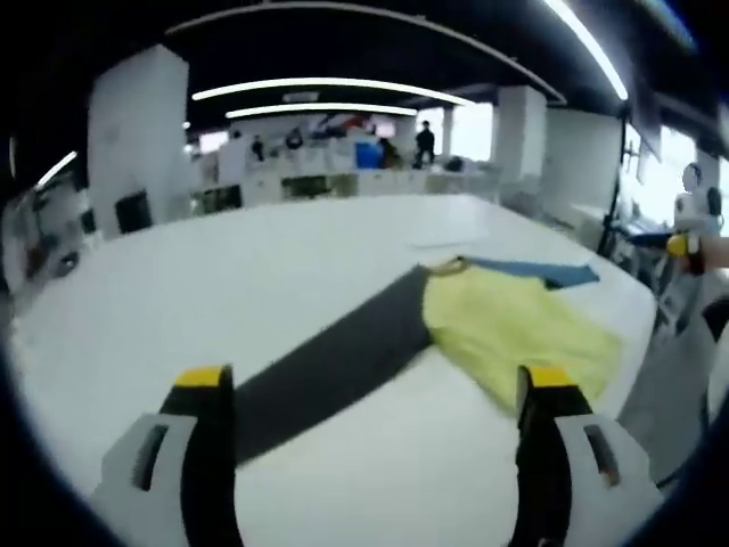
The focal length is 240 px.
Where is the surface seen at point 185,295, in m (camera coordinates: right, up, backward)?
(-0.387, -0.059, -0.385)

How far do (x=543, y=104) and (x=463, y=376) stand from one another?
5339 mm

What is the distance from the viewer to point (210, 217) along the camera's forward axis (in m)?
0.86

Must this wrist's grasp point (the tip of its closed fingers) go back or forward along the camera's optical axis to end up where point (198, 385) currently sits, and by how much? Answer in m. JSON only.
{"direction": "back", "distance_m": 0.056}

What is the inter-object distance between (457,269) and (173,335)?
0.56m

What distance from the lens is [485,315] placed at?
0.36 meters

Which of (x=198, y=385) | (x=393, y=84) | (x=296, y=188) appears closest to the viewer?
(x=198, y=385)

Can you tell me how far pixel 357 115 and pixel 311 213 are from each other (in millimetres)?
7707

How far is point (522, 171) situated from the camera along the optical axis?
3.51 metres

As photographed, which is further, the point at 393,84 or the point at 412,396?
the point at 393,84

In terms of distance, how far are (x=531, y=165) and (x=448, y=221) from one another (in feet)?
13.53

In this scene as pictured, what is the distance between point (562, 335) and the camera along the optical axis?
307 mm

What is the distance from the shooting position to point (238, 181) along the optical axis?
1950mm

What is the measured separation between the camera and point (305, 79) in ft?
12.16

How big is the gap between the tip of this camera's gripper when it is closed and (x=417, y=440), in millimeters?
151

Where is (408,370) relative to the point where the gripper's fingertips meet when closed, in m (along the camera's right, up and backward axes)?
(0.046, -0.079, -0.157)

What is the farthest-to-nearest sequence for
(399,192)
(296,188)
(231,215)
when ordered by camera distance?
(296,188) > (399,192) > (231,215)

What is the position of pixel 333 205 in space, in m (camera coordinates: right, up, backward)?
(-0.166, 0.252, -0.968)

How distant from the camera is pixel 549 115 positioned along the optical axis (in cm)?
347.7

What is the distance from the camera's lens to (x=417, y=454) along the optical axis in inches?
7.17

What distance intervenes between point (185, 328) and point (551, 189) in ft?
19.32

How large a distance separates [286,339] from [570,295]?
23.31 inches

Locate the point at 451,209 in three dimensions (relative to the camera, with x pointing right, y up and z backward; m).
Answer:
(0.341, 0.253, -1.004)

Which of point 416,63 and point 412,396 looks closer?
point 412,396

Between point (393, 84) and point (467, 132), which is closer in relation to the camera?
point (393, 84)

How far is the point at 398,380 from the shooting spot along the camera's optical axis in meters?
0.27

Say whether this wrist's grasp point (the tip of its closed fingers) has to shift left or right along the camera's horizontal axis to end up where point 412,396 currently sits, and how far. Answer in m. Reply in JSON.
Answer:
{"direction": "right", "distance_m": 0.048}
